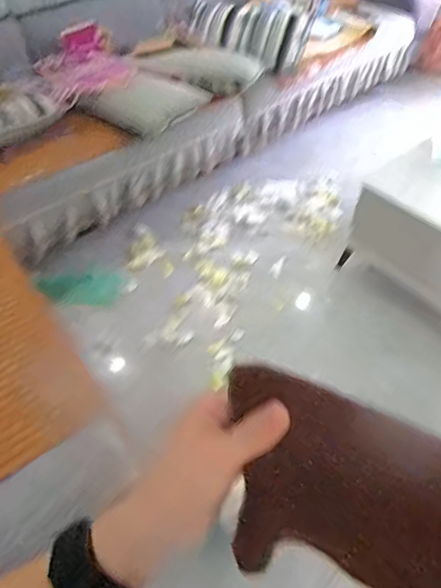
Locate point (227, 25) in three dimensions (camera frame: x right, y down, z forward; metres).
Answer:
(0.034, -1.149, 1.913)

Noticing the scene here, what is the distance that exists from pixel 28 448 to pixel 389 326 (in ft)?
4.421

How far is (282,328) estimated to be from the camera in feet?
6.135

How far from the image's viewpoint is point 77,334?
1.566m

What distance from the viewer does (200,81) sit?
1738mm

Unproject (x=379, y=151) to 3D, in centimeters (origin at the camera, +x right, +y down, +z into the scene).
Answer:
(75.1, -68.4, 225.4)

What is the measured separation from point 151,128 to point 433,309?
1192 millimetres

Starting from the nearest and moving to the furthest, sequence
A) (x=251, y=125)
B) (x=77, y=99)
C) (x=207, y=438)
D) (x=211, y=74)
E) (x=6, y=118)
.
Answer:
1. (x=207, y=438)
2. (x=6, y=118)
3. (x=77, y=99)
4. (x=211, y=74)
5. (x=251, y=125)

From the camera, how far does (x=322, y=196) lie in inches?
82.53

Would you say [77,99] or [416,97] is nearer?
[77,99]

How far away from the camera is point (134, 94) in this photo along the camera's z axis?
161.4cm

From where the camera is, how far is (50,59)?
1586mm

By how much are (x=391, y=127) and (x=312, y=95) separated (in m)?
0.433

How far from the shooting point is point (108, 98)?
1.617m

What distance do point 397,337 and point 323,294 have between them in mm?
300

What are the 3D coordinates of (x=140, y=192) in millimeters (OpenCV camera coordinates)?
(-309, -395, 1796)

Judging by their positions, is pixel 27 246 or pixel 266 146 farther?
pixel 266 146

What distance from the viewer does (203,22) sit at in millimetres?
1908

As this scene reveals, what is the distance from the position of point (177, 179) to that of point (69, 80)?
0.561m

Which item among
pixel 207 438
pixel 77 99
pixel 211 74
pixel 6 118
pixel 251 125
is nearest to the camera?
pixel 207 438

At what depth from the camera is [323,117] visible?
230.1 centimetres

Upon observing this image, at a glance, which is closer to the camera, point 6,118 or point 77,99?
point 6,118

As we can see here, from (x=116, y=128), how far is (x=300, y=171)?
0.949m
